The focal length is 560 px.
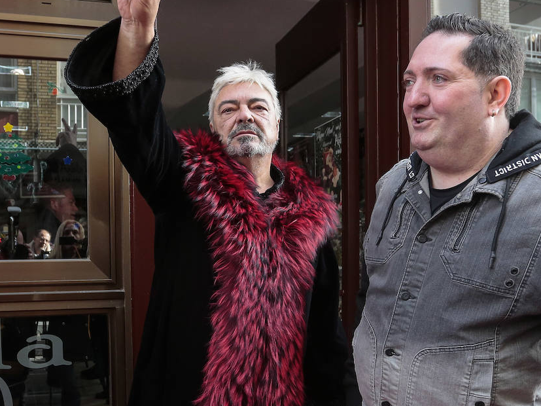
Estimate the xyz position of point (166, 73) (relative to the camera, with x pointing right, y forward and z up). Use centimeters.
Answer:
(-114, 605, 142)

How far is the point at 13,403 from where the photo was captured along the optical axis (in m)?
2.25

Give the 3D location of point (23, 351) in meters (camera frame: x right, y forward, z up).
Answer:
(-1.02, 2.24, -0.62)

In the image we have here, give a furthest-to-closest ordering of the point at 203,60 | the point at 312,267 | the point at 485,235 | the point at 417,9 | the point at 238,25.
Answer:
the point at 203,60, the point at 238,25, the point at 417,9, the point at 312,267, the point at 485,235

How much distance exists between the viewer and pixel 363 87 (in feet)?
9.90

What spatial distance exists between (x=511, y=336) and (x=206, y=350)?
89cm

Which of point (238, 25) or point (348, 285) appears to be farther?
point (238, 25)

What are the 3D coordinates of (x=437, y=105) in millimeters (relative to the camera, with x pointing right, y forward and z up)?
(442, 1545, 260)

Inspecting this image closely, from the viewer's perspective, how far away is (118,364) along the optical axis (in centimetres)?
232

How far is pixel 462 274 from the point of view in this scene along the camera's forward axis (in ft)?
4.87

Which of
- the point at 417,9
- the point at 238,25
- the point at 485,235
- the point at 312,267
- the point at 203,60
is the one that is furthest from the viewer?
the point at 203,60

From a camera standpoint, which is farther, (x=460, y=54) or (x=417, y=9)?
(x=417, y=9)

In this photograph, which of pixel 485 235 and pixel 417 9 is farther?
pixel 417 9

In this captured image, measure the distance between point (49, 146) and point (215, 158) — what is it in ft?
2.87

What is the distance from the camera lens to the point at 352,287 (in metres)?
3.09

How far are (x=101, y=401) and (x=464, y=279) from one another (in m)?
1.62

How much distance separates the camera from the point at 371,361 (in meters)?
1.63

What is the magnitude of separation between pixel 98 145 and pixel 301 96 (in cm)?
196

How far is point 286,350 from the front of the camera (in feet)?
6.21

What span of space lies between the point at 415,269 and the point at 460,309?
0.16 metres

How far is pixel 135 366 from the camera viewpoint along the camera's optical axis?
1.93 m

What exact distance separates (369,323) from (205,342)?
1.73 ft

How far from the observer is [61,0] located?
7.39 ft
